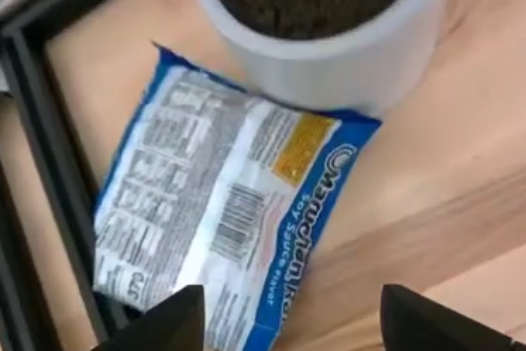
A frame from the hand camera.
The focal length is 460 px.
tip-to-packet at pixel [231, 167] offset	left 1.9 cm, up 0.9 cm, forward 11.4 cm
